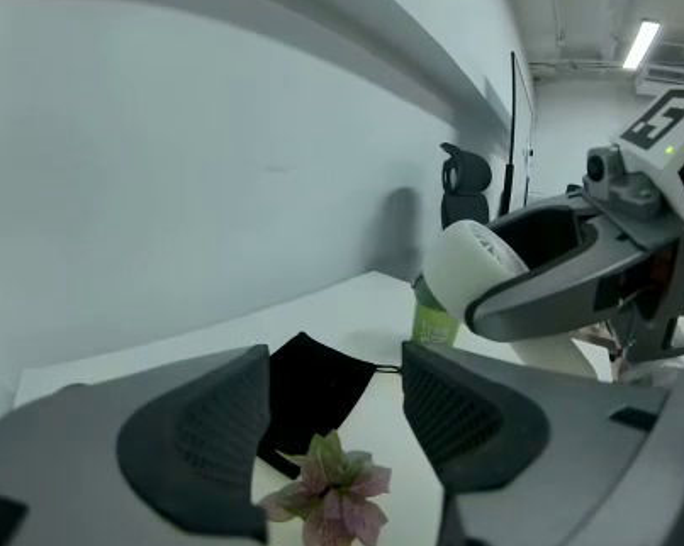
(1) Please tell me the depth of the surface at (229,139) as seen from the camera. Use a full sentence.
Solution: The range from the camera to the surface at (229,139) is 0.42 meters.
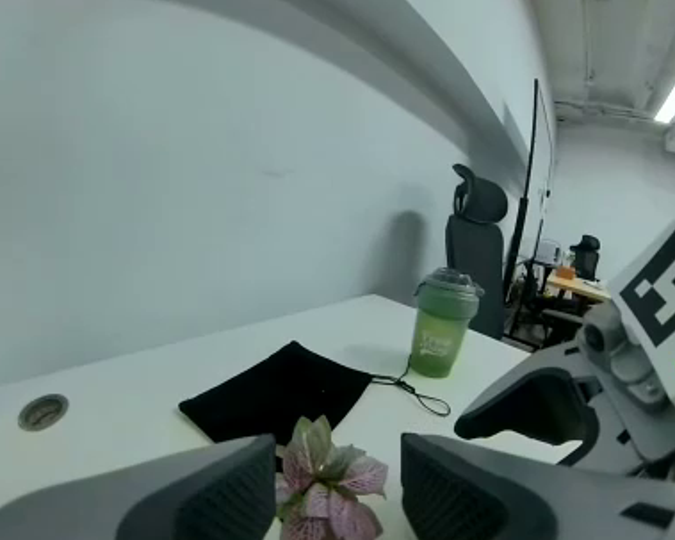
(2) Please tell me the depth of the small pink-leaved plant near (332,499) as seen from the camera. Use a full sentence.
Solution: The range from the camera to the small pink-leaved plant near (332,499) is 0.11 meters.
